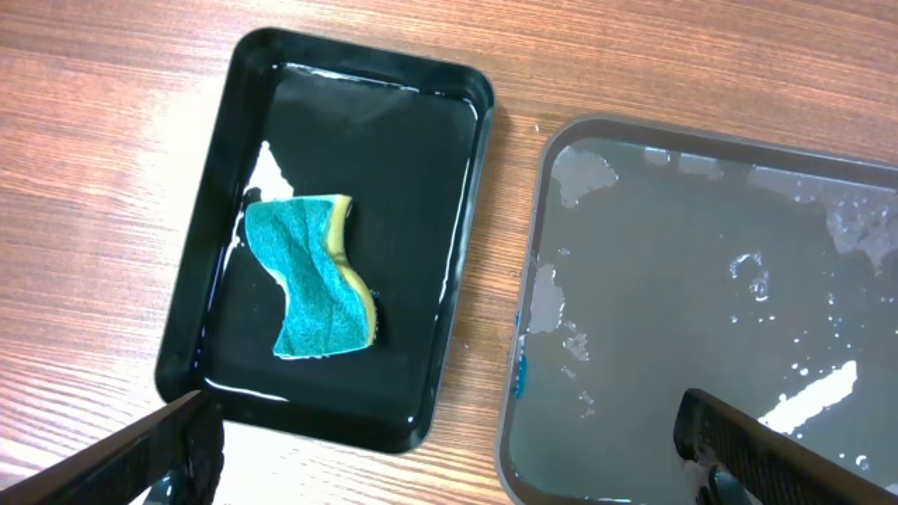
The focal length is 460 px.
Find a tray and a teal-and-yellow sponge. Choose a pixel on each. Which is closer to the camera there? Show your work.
Tray: pixel (674, 337), depth: about 34.4 cm
Teal-and-yellow sponge: pixel (312, 275), depth: about 31.1 cm
Compare the depths: 31.1 < 34.4
Closer: teal-and-yellow sponge
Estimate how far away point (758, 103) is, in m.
0.362
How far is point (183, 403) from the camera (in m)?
0.084
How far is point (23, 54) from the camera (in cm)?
35.2
